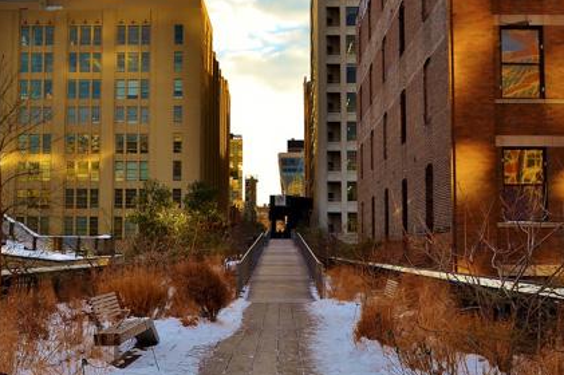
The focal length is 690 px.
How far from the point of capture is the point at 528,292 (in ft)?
30.8

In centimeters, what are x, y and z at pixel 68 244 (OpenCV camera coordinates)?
(-1780, 474, 5771)

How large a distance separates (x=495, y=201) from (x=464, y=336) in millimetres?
11628

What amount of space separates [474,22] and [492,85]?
1995 millimetres

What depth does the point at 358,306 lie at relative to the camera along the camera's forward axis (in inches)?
703

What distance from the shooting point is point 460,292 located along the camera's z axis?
1153cm

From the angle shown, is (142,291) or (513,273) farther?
(513,273)

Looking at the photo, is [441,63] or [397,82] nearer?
[441,63]

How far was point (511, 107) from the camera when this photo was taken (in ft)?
67.9

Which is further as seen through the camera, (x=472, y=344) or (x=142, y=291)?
(x=142, y=291)

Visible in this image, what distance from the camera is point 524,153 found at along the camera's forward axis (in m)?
20.8

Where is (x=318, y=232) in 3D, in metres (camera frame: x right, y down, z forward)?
(2.80, 3.45, 53.52)

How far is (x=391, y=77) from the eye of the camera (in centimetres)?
3196

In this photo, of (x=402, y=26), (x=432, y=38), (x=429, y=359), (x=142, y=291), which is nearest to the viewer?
(x=429, y=359)

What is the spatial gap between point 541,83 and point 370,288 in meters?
8.65

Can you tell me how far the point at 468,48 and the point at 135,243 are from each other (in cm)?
1322

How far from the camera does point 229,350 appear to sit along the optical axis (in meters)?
12.8

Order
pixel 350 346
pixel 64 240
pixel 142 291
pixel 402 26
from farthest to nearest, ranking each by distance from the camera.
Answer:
pixel 64 240 → pixel 402 26 → pixel 142 291 → pixel 350 346

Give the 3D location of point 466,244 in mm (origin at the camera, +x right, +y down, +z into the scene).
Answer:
(4970, 1523, 18636)

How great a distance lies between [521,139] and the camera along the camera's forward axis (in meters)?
20.6

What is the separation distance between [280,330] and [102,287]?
4121 mm

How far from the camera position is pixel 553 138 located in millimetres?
20567

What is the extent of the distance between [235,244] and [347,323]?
25924 millimetres
